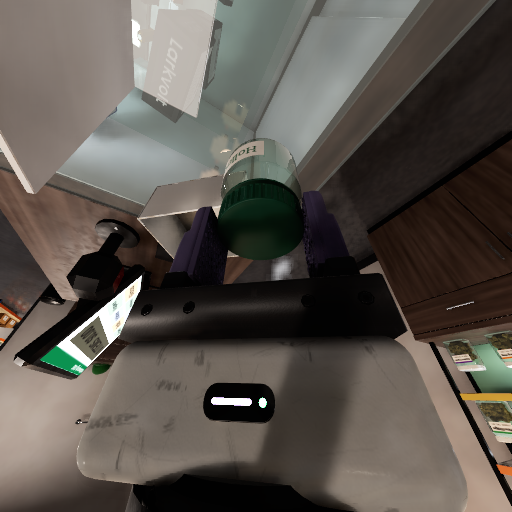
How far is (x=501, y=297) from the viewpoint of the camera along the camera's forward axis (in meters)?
0.913

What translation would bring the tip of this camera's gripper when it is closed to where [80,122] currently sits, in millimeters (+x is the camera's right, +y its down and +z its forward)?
(-135, -76, 10)

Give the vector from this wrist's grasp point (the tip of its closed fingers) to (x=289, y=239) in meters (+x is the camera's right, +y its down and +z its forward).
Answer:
(0.019, 0.013, -0.005)

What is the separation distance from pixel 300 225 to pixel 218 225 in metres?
0.051

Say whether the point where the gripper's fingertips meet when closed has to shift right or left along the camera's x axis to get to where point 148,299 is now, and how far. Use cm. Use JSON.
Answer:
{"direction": "left", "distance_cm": 4.6}

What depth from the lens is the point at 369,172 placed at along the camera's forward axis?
4.375 feet

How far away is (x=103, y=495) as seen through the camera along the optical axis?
2.017 m

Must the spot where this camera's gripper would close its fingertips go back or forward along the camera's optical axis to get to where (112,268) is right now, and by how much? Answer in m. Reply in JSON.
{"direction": "forward", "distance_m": 0.237}

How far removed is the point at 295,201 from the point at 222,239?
0.053 meters

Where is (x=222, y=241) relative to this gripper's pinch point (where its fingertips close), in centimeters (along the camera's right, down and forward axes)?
(-2.6, 1.4, -0.2)

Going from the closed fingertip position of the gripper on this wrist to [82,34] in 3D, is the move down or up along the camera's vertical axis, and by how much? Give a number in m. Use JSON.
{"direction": "up", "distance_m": 0.124}

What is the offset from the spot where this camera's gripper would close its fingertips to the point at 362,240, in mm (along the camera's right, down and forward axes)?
(1089, -135, 1770)

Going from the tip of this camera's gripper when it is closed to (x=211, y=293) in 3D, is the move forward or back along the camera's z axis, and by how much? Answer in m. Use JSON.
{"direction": "back", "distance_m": 0.058}

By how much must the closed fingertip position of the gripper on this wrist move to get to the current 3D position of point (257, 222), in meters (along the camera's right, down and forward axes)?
(-0.002, 0.004, -0.017)

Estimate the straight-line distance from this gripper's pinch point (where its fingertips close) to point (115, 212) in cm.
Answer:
40.8

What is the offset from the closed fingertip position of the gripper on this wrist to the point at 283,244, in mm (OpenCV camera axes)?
(16, 16, -1)

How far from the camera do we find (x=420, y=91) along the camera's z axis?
981mm

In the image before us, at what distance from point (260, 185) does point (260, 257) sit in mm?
54

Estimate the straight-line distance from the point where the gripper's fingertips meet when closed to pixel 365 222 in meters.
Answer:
1.893

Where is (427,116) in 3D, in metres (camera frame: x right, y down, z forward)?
(0.987, -0.803, 1.065)
